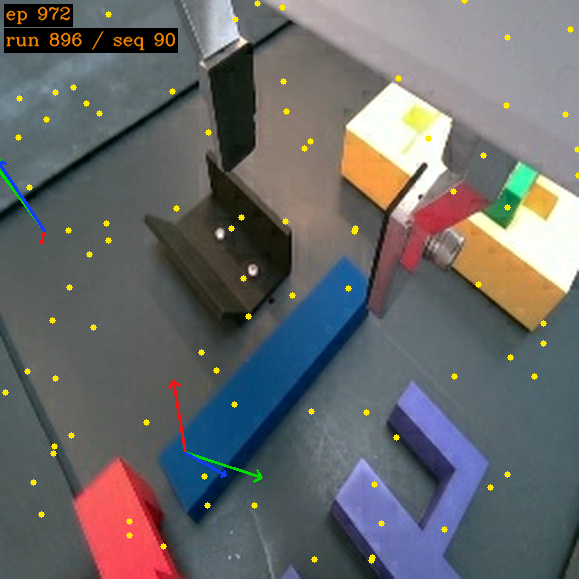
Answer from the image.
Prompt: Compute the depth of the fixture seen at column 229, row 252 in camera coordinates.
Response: 36.4 centimeters

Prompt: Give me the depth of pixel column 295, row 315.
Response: 29.6 centimeters

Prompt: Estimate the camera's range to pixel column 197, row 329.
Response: 33.2 centimeters

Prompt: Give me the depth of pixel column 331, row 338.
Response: 28.8 centimeters

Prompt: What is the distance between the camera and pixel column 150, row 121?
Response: 46.6 centimeters

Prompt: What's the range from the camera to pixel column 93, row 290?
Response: 35.1 centimeters

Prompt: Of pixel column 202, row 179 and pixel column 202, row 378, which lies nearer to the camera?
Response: pixel column 202, row 378

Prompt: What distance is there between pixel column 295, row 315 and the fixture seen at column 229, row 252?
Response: 10.4 centimeters

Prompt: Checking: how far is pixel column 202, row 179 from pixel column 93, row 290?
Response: 15.2 centimeters

